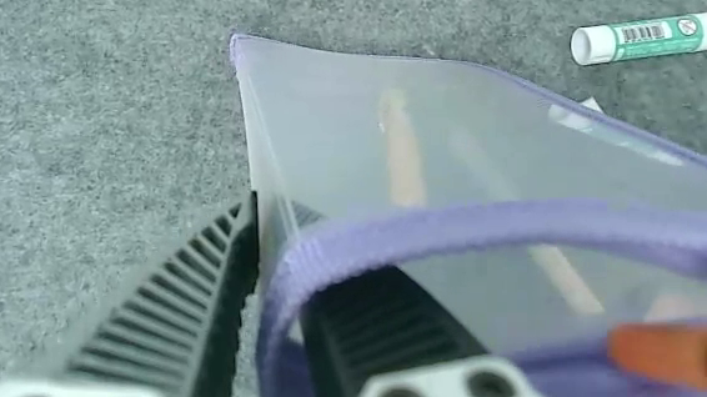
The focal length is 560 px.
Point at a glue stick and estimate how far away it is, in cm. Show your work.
Position in the image: (625, 41)
Edge pixels: (637, 22), (641, 56)
Apparent span = sqrt((641 - 637)**2 + (56 - 22)**2) = 34 px
Physical span ~ 1.8 cm
Distance = focal length * physical span / apparent span = 560 * 1.8 / 34 = 29.6 cm
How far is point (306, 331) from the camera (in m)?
0.11
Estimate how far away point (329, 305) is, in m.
0.10
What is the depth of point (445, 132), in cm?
26.4
